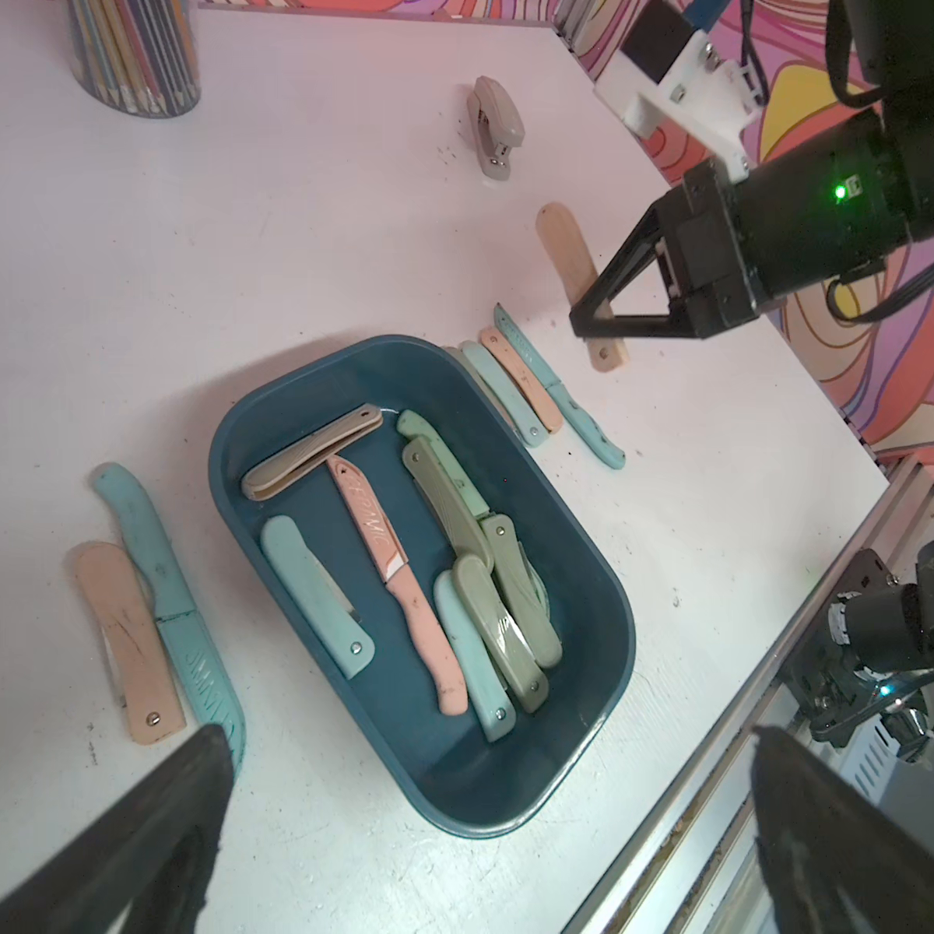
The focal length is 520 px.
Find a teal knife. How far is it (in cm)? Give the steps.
Pixel: (163, 598)
Edges: (110, 463), (240, 770)
Size in pixels = √((240 - 110)² + (770 - 463)²) = 333 px
Actual size ≈ 16.5 cm
Distance from the camera = focal length · actual size / size in pixels = 520 · 16.5 / 333 = 25.8 cm
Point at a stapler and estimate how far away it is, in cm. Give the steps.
Pixel: (494, 125)
Edges: (486, 76), (508, 177)
Size in pixels = √((508 - 486)² + (177 - 76)²) = 103 px
Actual size ≈ 9.8 cm
Distance from the camera = focal length · actual size / size in pixels = 520 · 9.8 / 103 = 49.5 cm
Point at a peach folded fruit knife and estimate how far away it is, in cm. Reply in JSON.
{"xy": [568, 242], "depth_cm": 30.8}
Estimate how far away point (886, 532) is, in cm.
54.3
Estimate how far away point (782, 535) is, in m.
0.482
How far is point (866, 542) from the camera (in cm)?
52.2
